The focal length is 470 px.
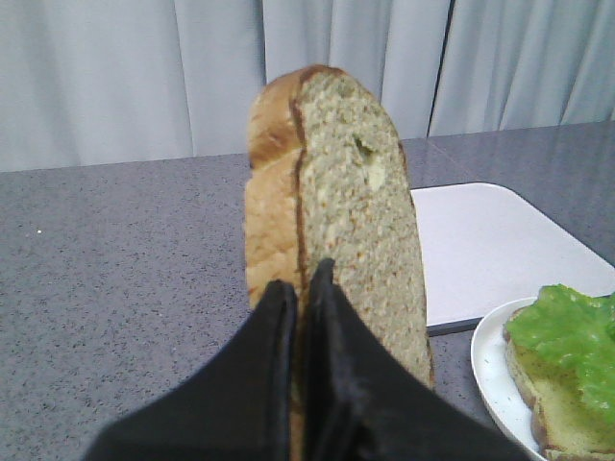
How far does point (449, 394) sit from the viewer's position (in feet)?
1.153

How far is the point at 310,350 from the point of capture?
10.7cm

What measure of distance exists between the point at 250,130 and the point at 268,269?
0.042m

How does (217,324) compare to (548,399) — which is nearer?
(548,399)

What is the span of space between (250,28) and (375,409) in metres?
0.657

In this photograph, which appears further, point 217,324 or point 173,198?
point 173,198

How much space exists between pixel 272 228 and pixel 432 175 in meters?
0.591

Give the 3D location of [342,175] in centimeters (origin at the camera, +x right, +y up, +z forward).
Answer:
(1.1, 1.1, 14.9)

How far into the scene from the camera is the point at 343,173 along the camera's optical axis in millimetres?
150

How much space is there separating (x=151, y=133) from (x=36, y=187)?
166 millimetres

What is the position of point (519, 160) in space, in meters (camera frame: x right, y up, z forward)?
(0.326, 0.075, 0.732)

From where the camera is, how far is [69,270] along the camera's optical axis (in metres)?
0.474

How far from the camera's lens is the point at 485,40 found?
756 millimetres

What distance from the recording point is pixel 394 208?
18.1 centimetres

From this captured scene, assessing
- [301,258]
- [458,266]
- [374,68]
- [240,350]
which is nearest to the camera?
[240,350]

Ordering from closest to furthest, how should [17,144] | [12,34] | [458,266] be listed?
1. [458,266]
2. [12,34]
3. [17,144]

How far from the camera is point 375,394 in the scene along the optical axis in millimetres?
70

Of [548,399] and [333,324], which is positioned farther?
[548,399]

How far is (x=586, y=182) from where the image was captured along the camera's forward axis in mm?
664

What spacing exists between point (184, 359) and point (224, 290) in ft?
0.285

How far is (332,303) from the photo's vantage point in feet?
0.344

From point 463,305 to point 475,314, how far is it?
13 millimetres

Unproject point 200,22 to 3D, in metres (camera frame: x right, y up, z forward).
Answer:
(-0.143, 0.247, 0.627)
